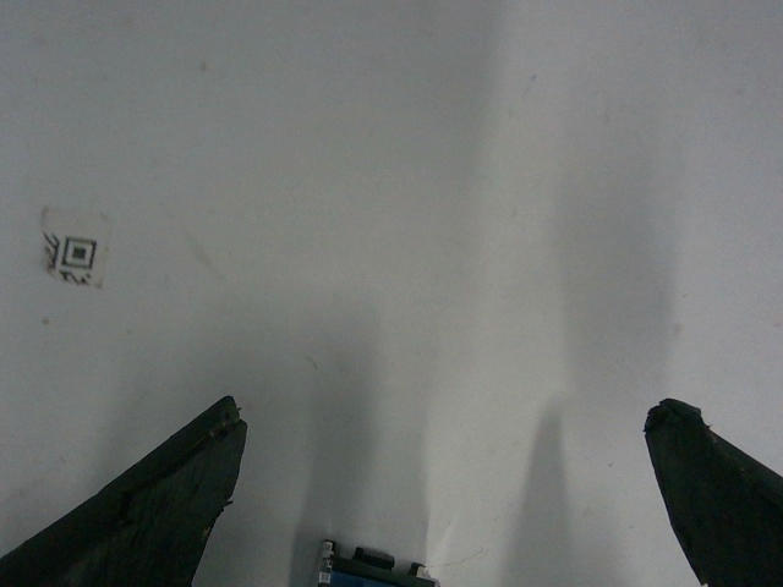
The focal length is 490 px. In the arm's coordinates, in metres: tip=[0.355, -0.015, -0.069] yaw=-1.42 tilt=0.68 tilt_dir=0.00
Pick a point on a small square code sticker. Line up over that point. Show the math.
Small square code sticker: at (76, 254)
Going straight down, the gripper lands at: (422, 404)
Gap right in the image ≈ -0.090 m
Gap up in the image ≈ 0.037 m
Image right, in the arm's axes = (cos(yaw), sin(yaw)) = (cos(-1.42), sin(-1.42)) = (0.150, -0.989)
Image up, in the arm's axes = (-sin(yaw), cos(yaw)) = (0.989, 0.150)
Move = gap right × image right + gap up × image up = -0.090 × (0.150, -0.989) + 0.037 × (0.989, 0.150) = (0.023, 0.095) m
New position = tip + move = (0.355, -0.015) + (0.023, 0.095) = (0.378, 0.080) m
Distance to move = √(0.023² + 0.095²) = 0.098 m
Lined up before the move (within 0.02 m)? 0.098 ≥ 0.02, so no
